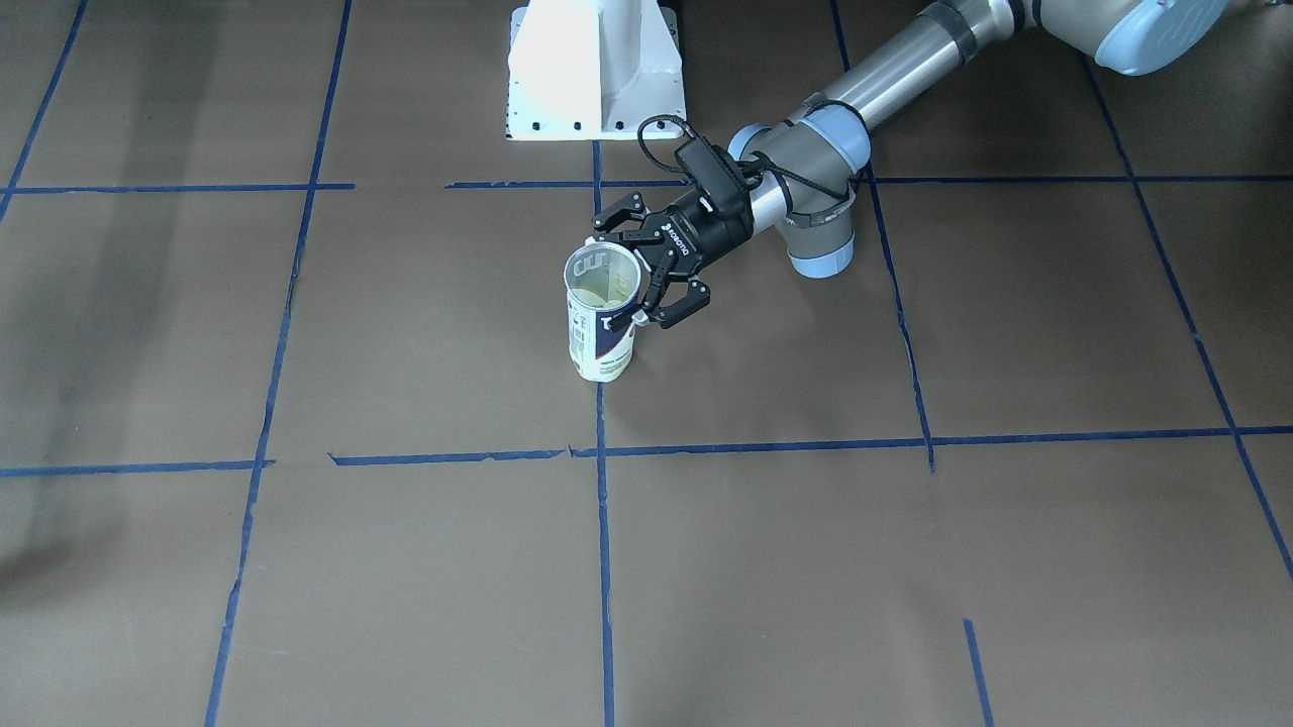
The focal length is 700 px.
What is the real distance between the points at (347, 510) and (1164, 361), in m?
1.038
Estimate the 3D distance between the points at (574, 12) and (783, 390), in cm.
56.1
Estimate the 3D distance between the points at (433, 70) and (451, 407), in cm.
55.7
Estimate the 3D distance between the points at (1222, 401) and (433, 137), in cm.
111.6
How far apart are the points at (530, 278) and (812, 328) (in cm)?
37.7
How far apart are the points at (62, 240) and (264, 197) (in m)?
0.253
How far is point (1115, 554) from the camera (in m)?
0.811
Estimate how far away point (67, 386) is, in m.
0.838
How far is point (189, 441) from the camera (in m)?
0.815
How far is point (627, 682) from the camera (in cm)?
73.0
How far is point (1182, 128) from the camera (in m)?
1.089
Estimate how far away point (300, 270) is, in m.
0.918
